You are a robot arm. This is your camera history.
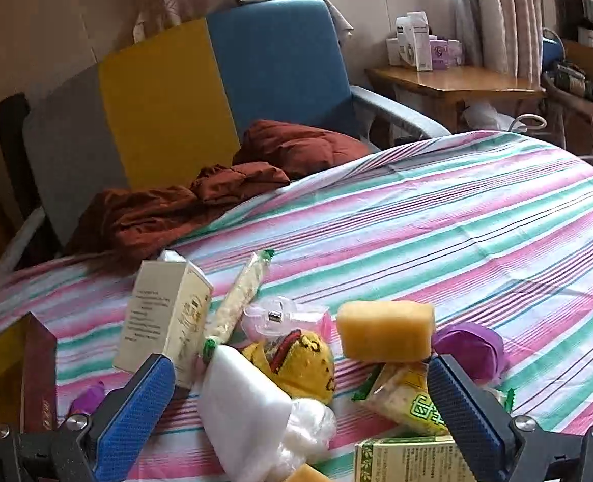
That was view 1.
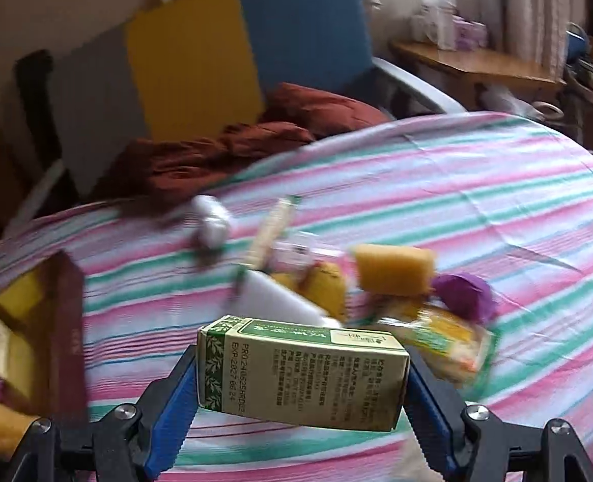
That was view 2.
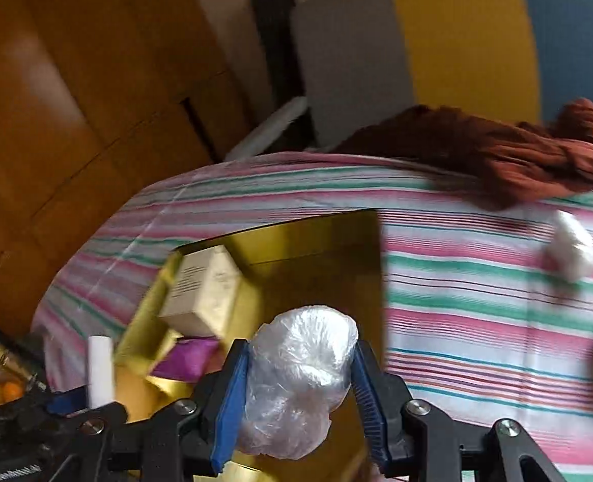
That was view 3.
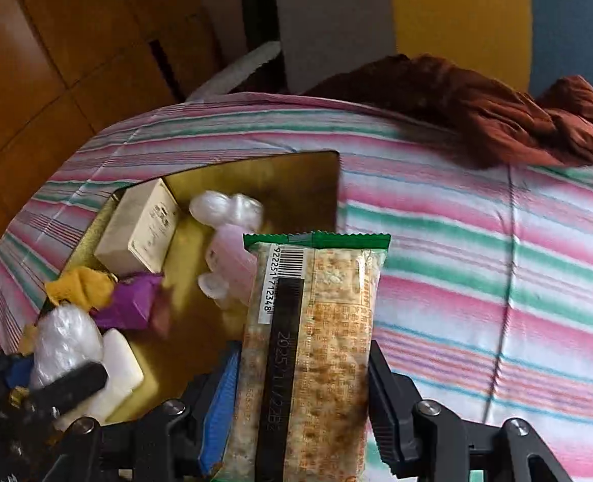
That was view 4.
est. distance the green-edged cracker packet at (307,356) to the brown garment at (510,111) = 0.337 metres.
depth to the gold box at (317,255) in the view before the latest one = 0.363 metres.
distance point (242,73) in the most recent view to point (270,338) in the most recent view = 0.860 metres.
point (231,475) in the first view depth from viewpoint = 0.128 metres.
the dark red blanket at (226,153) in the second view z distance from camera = 0.460 metres.
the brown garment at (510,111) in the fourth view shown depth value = 0.263 metres.
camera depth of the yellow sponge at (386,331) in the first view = 0.194 metres.
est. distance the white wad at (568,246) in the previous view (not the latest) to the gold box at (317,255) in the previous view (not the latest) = 0.277 metres.
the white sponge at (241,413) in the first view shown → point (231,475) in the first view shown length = 0.037 metres.
